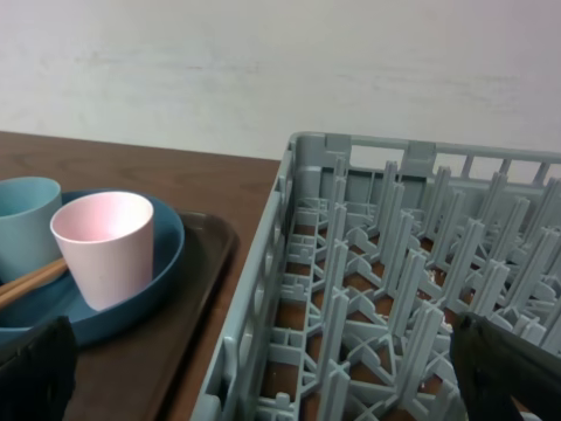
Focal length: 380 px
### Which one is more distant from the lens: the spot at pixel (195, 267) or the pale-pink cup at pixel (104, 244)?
The spot at pixel (195, 267)

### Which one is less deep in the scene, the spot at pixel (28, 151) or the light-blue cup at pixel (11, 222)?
The light-blue cup at pixel (11, 222)

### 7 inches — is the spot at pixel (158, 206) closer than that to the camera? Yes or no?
No

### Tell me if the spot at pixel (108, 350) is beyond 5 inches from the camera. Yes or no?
Yes

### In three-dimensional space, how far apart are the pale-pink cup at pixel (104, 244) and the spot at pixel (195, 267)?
5.2 inches

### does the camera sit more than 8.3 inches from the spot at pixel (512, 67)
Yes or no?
Yes

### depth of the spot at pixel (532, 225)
17.2 inches

